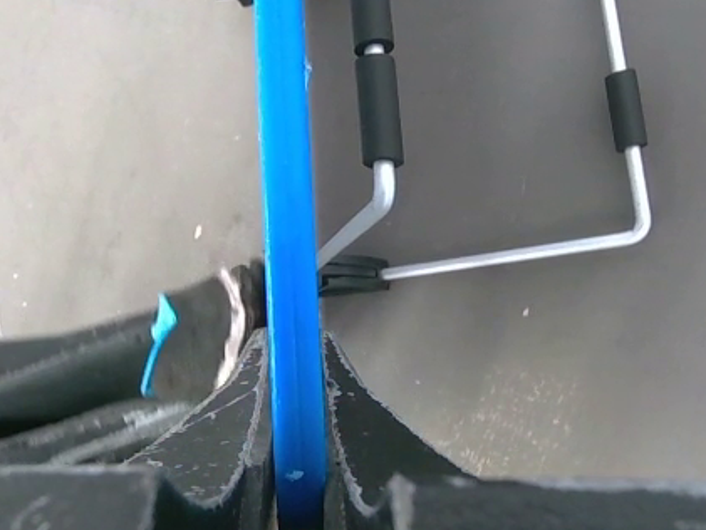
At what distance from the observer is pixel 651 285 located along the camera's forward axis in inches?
9.01

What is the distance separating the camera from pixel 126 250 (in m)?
0.358

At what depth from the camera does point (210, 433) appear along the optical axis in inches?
3.53

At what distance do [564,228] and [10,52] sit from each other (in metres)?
0.380

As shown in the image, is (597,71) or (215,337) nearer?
(215,337)

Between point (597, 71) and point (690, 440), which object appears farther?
point (597, 71)

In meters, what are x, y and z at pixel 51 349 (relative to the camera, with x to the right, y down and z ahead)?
(-0.077, 0.022, 0.164)

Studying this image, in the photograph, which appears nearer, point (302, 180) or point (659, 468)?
point (302, 180)

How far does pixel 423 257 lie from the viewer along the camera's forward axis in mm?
271

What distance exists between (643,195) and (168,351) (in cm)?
17.2

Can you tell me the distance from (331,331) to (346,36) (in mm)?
133

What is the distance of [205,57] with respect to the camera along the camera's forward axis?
0.337m

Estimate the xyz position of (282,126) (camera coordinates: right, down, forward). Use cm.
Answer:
(-1.0, -1.9, 9.0)

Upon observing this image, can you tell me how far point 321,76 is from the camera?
30.1cm

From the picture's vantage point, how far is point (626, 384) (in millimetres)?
231

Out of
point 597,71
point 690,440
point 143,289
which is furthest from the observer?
point 143,289

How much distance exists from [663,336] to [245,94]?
8.43 inches

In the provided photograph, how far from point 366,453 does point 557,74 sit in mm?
205

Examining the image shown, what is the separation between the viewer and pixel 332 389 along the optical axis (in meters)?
0.108

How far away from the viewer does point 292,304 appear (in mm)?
90

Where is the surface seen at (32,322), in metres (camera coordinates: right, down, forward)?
(-0.199, 0.036, 0.396)

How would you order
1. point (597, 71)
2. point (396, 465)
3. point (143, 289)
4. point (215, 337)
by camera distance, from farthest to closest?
point (143, 289) > point (597, 71) > point (215, 337) > point (396, 465)

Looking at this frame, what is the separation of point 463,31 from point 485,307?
11.2 cm
